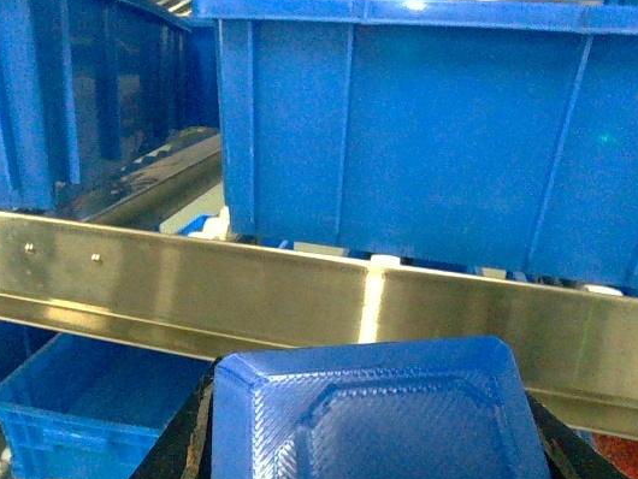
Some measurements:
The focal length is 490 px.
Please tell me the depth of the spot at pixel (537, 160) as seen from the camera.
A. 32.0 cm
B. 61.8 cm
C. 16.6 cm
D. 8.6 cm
A. 32.0 cm
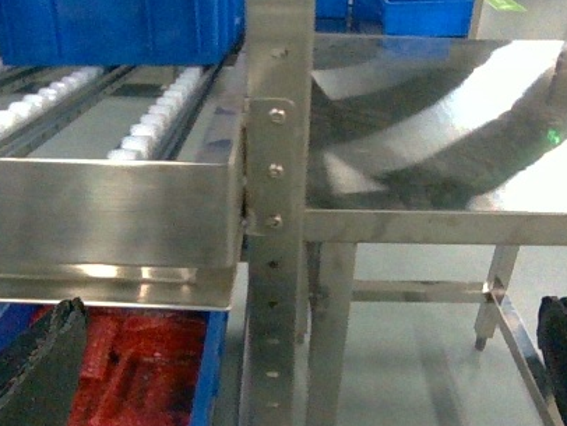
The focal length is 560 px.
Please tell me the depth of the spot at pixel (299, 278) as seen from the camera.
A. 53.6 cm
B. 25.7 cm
A. 53.6 cm
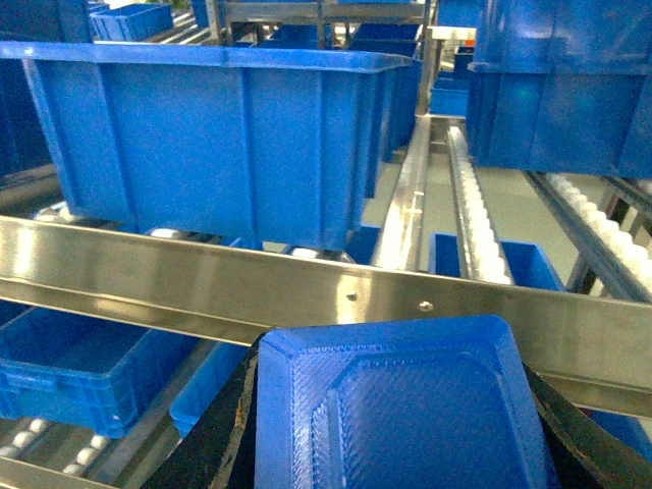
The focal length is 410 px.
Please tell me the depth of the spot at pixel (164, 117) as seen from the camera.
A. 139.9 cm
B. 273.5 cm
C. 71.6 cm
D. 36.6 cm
D. 36.6 cm
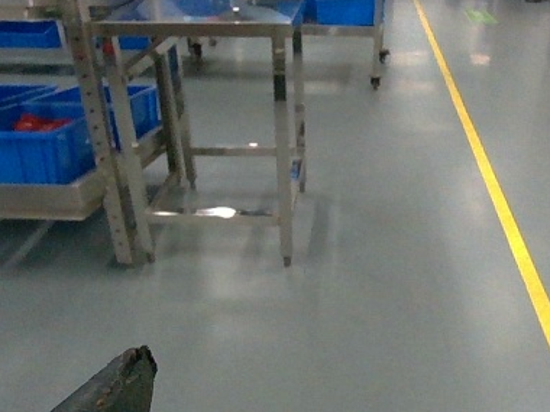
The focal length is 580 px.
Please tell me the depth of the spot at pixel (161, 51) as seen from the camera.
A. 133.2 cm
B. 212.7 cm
B. 212.7 cm
